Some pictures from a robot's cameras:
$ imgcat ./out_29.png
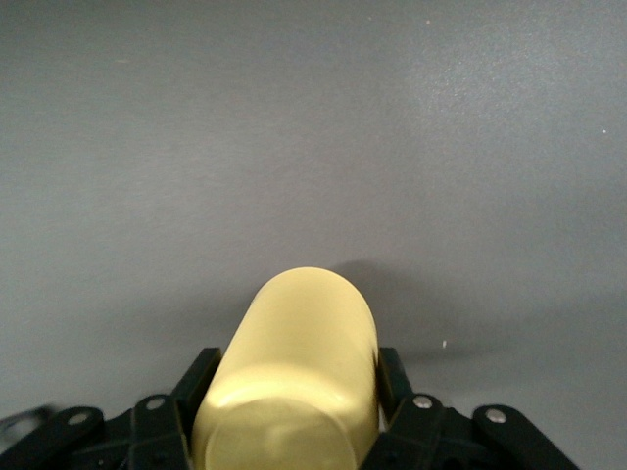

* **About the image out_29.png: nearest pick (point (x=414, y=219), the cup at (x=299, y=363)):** cup at (x=299, y=363)
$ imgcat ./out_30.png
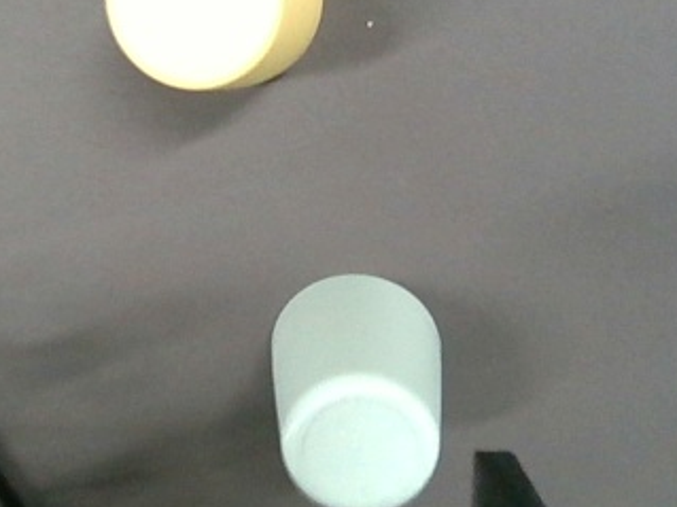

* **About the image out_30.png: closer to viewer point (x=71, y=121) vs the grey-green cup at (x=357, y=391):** grey-green cup at (x=357, y=391)
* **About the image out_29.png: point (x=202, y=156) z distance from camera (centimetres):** 22.3
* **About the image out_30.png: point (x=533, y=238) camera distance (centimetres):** 36.7
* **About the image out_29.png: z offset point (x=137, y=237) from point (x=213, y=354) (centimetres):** 8.3
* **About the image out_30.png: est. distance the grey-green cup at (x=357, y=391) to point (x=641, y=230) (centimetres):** 15.6
